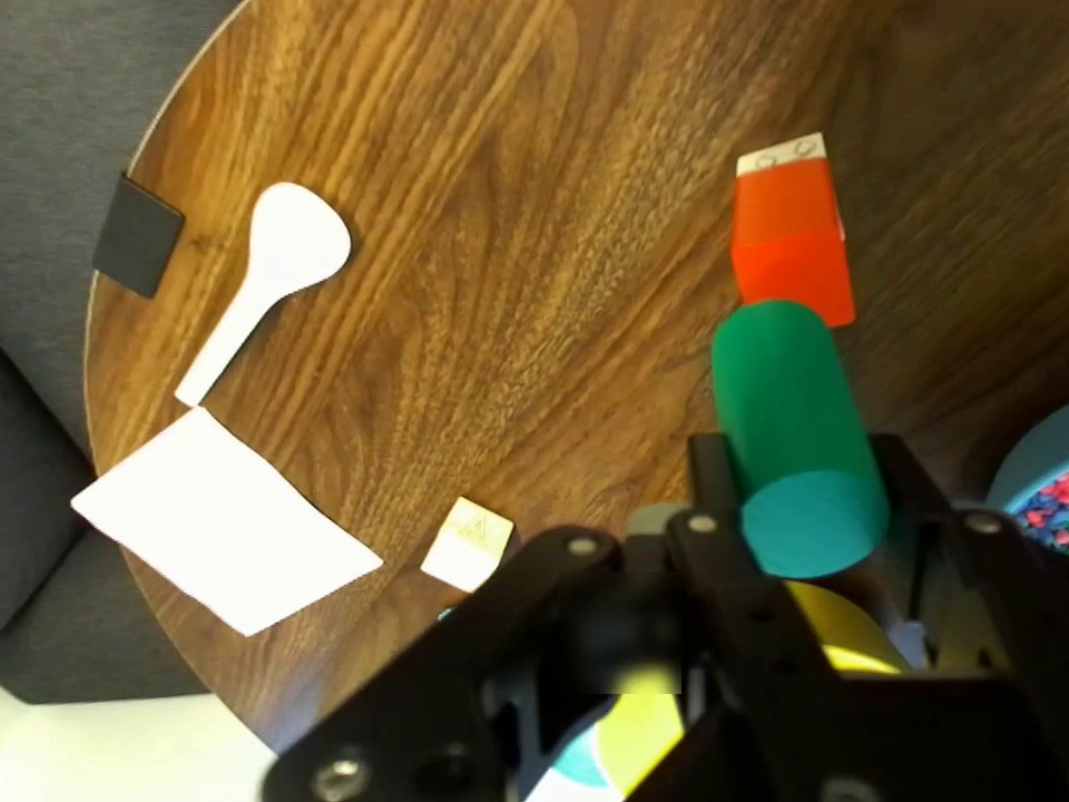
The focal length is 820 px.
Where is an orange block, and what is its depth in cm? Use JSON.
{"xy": [788, 241], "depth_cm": 21.5}
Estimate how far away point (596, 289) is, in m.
0.332
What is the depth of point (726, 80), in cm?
28.0
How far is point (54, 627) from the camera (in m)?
1.360
